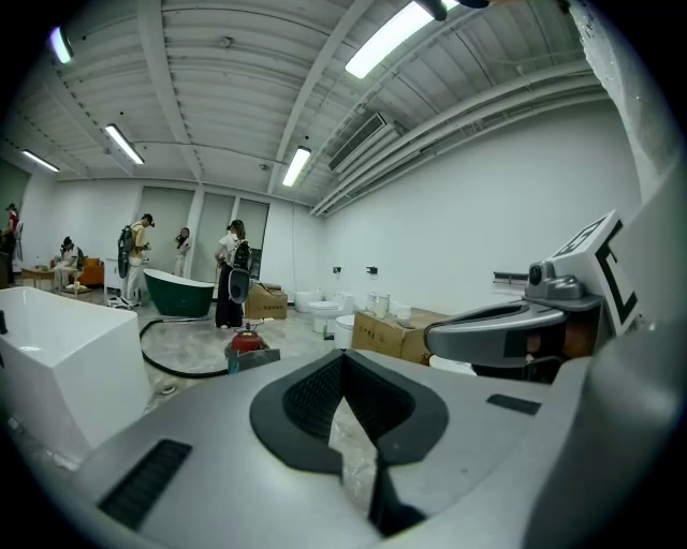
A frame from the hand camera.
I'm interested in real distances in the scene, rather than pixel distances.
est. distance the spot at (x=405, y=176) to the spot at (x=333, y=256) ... 7 feet
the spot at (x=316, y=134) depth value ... 6 feet
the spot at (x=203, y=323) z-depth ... 6 feet
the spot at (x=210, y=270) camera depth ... 11 feet
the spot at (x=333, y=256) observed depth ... 12 feet
